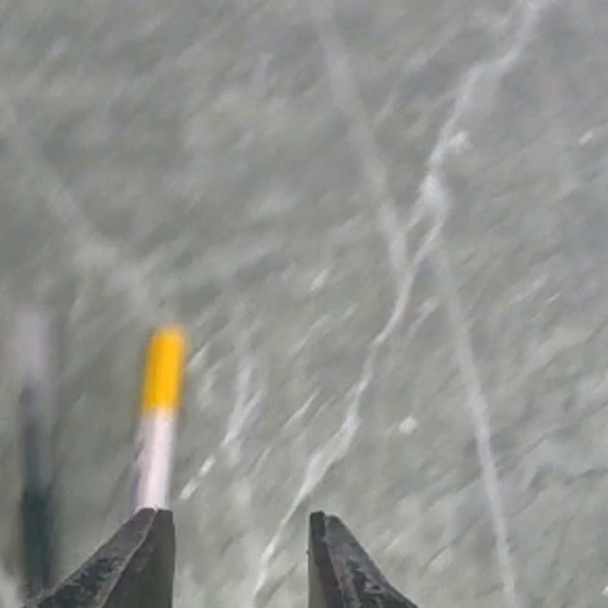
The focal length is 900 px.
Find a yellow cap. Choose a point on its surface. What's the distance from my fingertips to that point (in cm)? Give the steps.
Where the fingertips would meet: at (242, 532), depth ≈ 14.9 cm
Yellow cap: at (161, 394), depth ≈ 31.0 cm
Ahead = object depth - fingertip depth = 31.0 - 14.9 = 16.1 cm
Right of the fingertips ≈ -3.4 cm
Down from the fingertips ≈ -2.8 cm
Total distance = √(ahead² + right² + down²) = √(16.1² + (-3.4)² + (-2.8)²) = 16.7 cm
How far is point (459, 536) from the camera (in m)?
0.347
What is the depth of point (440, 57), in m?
0.415
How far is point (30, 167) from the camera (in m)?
0.323
